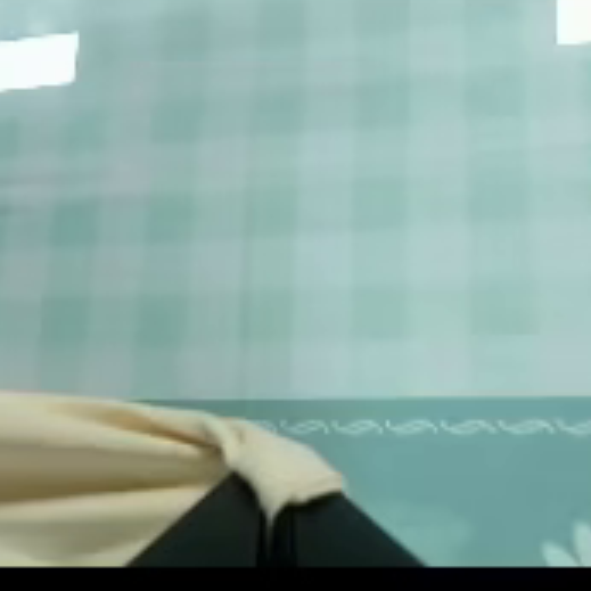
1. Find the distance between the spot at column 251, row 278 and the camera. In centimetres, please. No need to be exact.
Maybe 57 cm.
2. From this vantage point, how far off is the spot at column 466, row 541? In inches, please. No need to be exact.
Maybe 19 in.
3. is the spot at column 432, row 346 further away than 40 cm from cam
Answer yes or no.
Yes
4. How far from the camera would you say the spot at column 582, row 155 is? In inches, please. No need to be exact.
I'd say 22 in.
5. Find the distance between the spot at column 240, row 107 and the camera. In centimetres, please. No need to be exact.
62 cm, roughly.
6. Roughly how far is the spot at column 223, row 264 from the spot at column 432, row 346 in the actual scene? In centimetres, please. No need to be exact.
The distance is about 16 cm.
